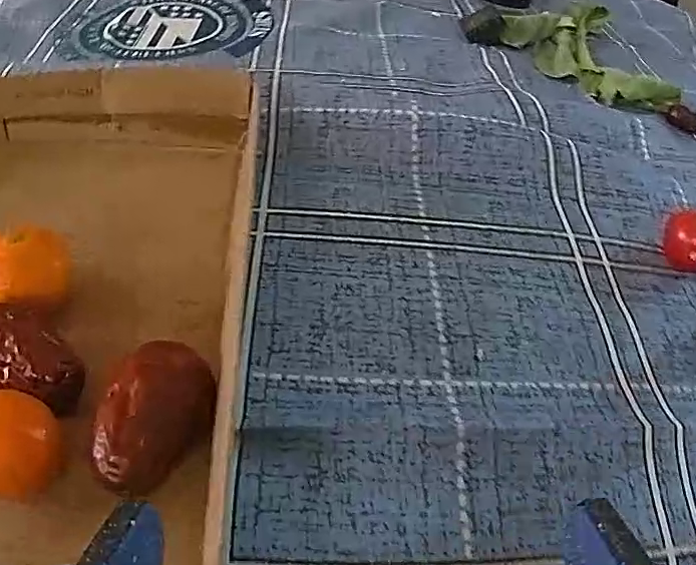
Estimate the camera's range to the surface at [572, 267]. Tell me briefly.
Somewhere near 0.263 m.
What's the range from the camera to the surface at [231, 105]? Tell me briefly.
About 0.274 m from the camera.
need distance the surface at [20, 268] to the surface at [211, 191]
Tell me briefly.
Somewhere around 0.099 m.
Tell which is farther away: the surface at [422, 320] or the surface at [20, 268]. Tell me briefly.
The surface at [422, 320] is the farther one.
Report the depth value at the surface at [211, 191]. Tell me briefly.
Estimated at 0.263 m.
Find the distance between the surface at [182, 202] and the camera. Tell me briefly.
0.256 m from the camera.
